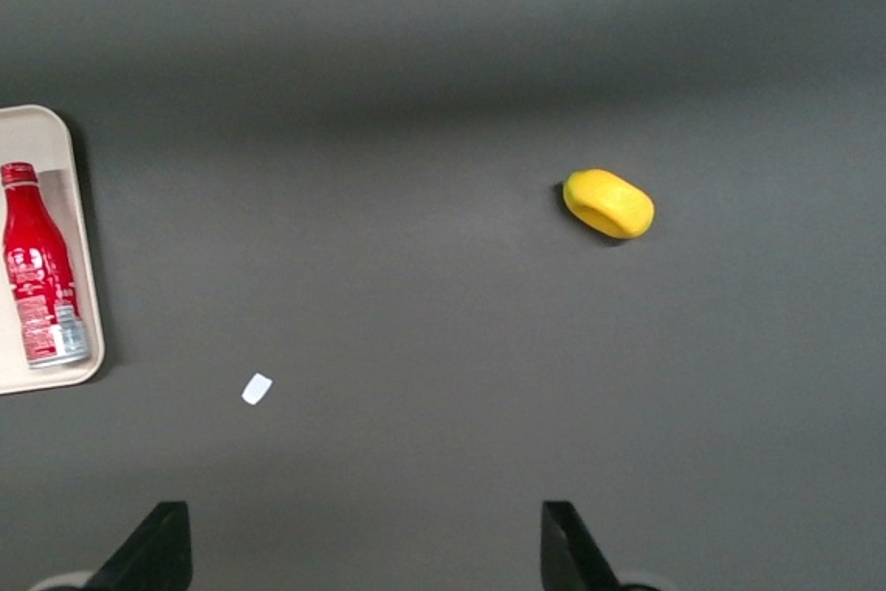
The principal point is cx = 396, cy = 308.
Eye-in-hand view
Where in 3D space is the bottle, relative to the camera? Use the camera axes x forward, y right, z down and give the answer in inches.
(21.7, -13.2, -1.9)
